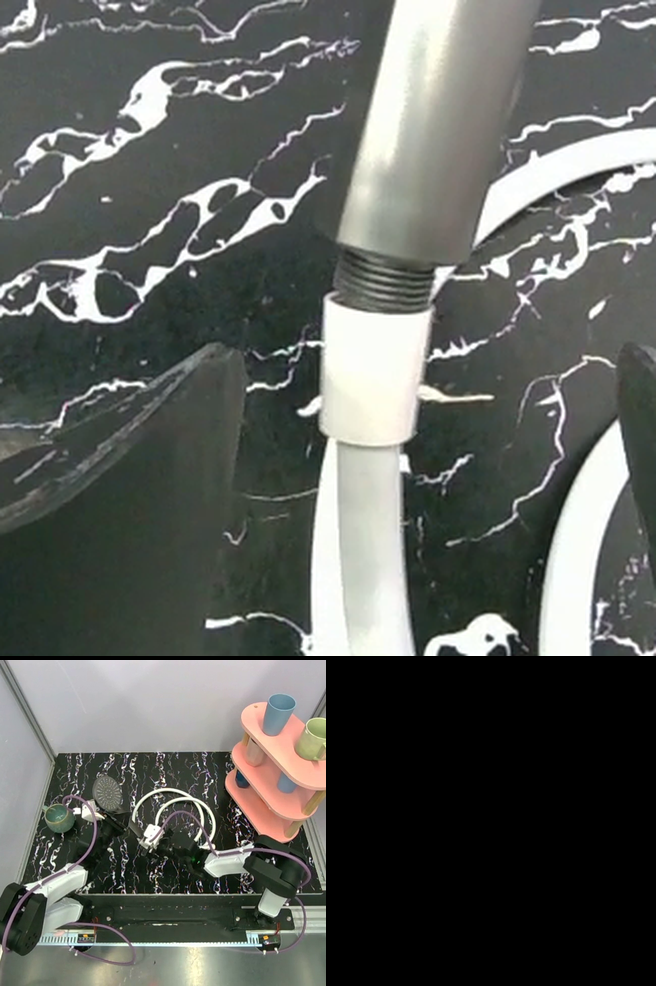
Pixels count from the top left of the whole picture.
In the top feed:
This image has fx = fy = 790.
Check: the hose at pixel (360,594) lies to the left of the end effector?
Yes
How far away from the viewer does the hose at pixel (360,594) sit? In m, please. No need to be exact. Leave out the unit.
0.16
